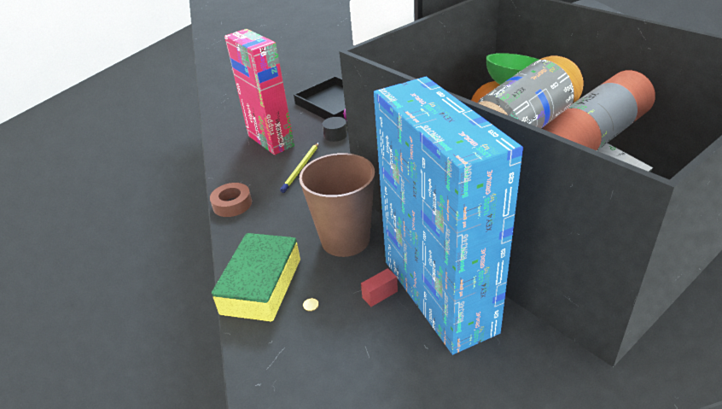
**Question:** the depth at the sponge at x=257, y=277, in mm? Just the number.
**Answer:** 621

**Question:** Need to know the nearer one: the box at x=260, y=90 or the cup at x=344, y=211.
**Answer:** cup

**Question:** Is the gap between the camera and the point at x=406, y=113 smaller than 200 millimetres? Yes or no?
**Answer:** no

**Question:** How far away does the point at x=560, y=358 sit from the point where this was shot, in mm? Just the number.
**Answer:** 548

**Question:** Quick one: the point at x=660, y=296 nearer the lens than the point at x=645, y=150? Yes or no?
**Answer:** yes

